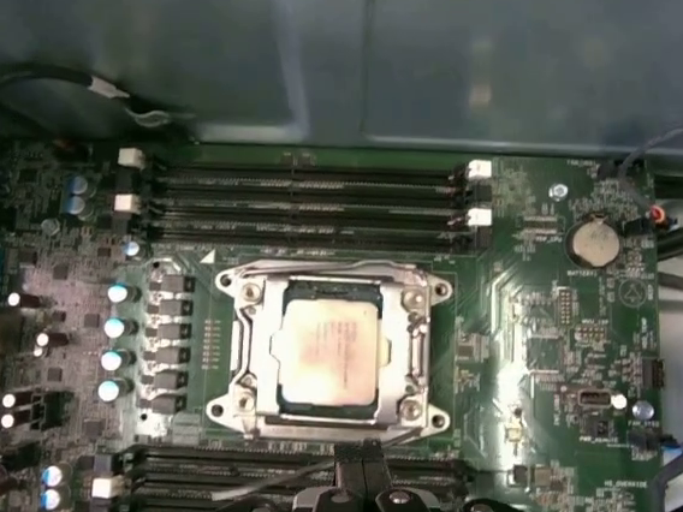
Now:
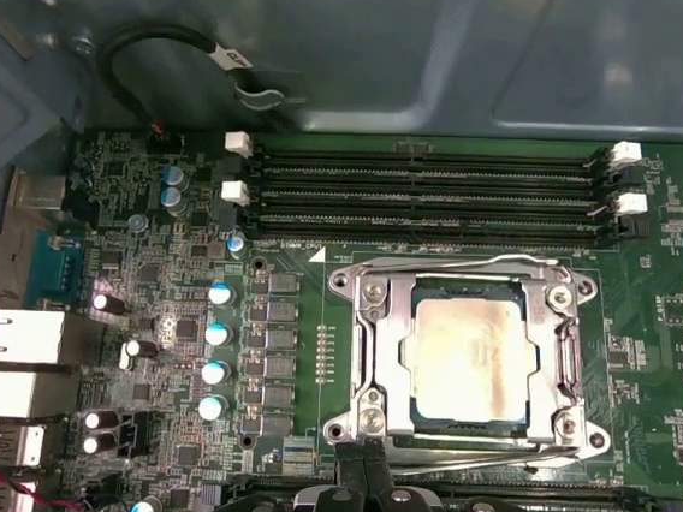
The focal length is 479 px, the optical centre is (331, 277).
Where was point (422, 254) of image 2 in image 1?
[299, 257]
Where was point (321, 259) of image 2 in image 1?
[211, 260]
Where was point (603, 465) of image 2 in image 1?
[442, 441]
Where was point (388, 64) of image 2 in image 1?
[254, 93]
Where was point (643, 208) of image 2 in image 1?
[486, 222]
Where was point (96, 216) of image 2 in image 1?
[13, 220]
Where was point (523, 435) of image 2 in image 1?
[372, 417]
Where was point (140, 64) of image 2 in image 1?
[29, 93]
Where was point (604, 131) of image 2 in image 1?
[470, 145]
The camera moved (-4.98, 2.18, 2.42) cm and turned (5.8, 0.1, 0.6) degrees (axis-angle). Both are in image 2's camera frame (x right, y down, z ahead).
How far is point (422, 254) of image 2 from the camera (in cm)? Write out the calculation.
Match in image 1: (299, 257)
Lens distortion: small
Corrected for the turn = (299, 257) rotated by (-5.8, -0.1, -0.6) degrees = (298, 306)
Disparity in x = 298 − 422 = -124 px
Pixels from centre = 298 − 331 = -33 px
Depth = (focal length × move right − pixels from centre × move ahead) / disparity = (479 × (-4.98) − (-33) × 2.42) / (-124) = (-2385.42 − (-79.86)) / (-124) = -2305.56 / (-124) = 18.6 cm
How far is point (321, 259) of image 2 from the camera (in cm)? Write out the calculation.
Match in image 1: (211, 260)
Lens distortion: small
Corrected for the turn = (211, 260) rotated by (-5.8, -0.1, -0.6) degrees = (210, 310)
Disparity in x = 210 − 321 = -111 px
Pixels from centre = 210 − 331 = -121 px
Depth = (focal length × move right − pixels from centre × move ahead) / disparity = (479 × (-4.98) − (-121) × 2.42) / (-111) = (-2385.42 − (-292.82)) / (-111) = -2092.6 / (-111) = 18.9 cm
